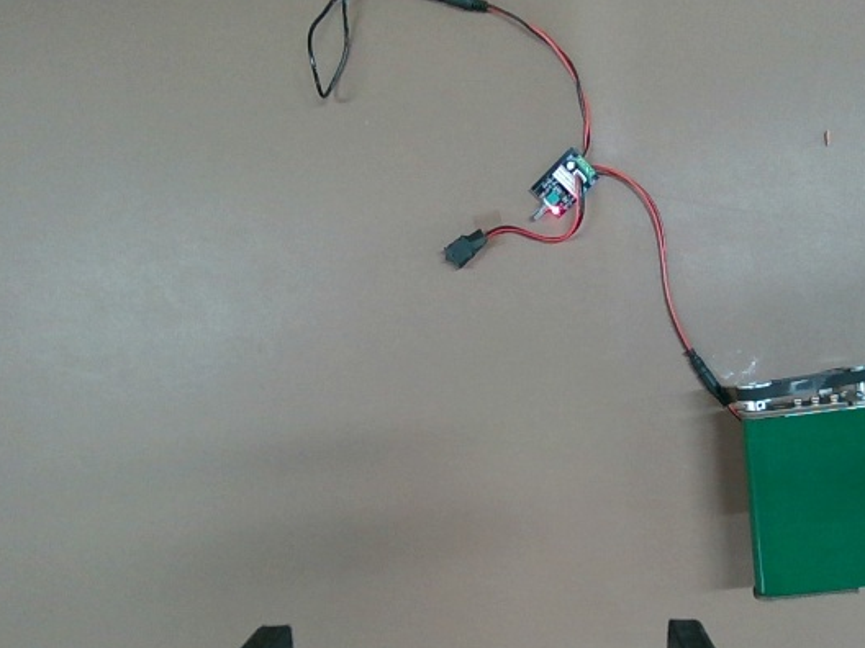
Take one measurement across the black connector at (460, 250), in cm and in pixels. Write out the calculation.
Actual size ≈ 3.8 cm
Endpoints: (449, 262), (480, 231)
Size in pixels = √((480 - 449)² + (262 - 231)²) = 44 px
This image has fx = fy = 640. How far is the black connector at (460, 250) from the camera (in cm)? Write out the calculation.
Depth = focal length × actual size / size in pixels = 640 × 3.8 / 44 = 55.3 cm
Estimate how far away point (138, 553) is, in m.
0.609
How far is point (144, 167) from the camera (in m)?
0.561
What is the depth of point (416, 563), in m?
0.599
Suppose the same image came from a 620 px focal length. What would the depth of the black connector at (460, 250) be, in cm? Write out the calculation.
Depth = focal length × actual size / size in pixels = 620 × 3.8 / 44 = 53.5 cm
